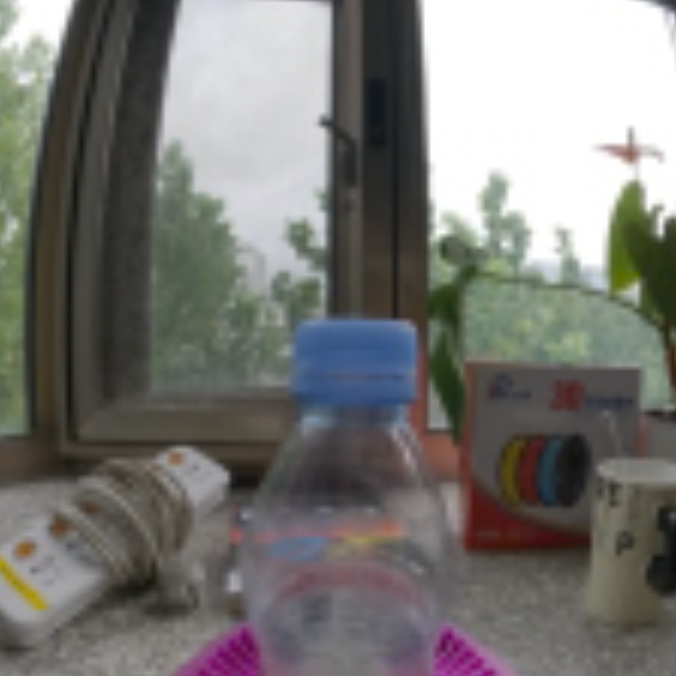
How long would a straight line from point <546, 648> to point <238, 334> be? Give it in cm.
Around 69.2 cm.
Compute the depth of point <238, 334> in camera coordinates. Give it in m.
Around 0.887 m.
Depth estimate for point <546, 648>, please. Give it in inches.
Around 12.9 in.
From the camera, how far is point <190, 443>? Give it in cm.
Around 80.0 cm.
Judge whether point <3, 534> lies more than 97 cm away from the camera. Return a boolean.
False
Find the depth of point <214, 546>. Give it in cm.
Around 53.4 cm.
